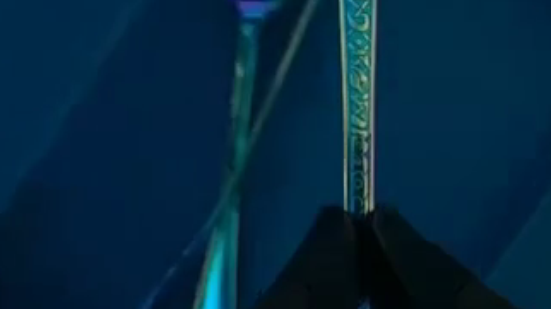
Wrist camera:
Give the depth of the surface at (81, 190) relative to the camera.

21.2 centimeters

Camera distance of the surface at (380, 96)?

20.4 centimeters

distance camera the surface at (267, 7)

19.3 centimeters

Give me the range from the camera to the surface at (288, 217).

20.8 centimeters

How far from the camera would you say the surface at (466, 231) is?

20.5 centimeters

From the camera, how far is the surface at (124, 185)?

21.1 centimeters

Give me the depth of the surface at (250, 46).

20.2 centimeters

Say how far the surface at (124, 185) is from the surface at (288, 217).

6.2 centimeters

